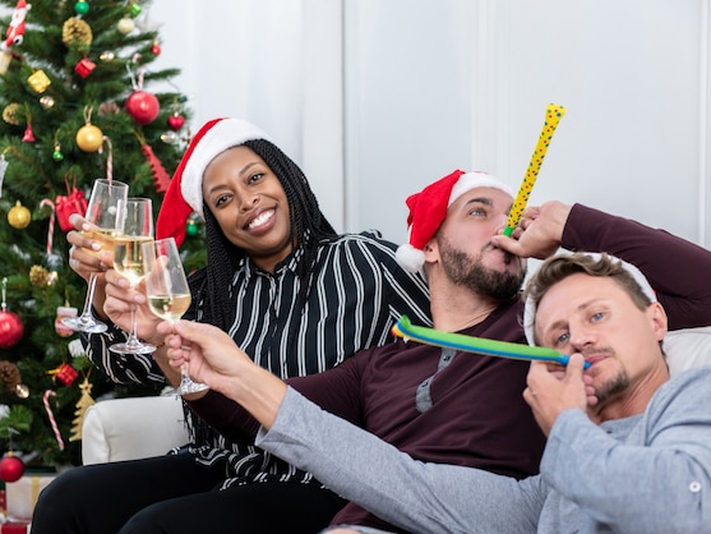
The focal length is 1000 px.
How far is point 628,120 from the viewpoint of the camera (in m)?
2.36

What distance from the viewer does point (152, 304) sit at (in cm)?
173

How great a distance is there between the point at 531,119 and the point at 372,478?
4.56ft

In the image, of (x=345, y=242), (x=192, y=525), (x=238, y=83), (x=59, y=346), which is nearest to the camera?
(x=192, y=525)

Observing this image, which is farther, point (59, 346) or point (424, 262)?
point (59, 346)

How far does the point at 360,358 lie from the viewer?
7.13ft

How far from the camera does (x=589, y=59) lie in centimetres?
246

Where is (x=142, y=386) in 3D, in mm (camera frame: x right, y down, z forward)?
(-750, 420, 3517)

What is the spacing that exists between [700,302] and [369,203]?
1.87 m

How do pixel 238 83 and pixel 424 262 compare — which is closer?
pixel 424 262

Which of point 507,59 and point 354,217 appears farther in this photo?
point 354,217

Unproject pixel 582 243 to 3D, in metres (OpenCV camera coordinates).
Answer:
(0.42, -0.04, 1.87)

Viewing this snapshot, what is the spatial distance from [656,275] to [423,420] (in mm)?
494

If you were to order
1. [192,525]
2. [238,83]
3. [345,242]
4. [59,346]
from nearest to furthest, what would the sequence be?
[192,525]
[345,242]
[59,346]
[238,83]

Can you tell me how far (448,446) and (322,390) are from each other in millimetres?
387

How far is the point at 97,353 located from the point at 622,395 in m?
1.34

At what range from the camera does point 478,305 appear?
2.04m

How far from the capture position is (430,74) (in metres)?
3.20

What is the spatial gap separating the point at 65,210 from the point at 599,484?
2540 millimetres

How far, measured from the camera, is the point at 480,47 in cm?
287

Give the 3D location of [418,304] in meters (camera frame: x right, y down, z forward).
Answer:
(0.14, 0.09, 2.26)

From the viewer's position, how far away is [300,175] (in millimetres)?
2581

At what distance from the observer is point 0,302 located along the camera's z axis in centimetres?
349
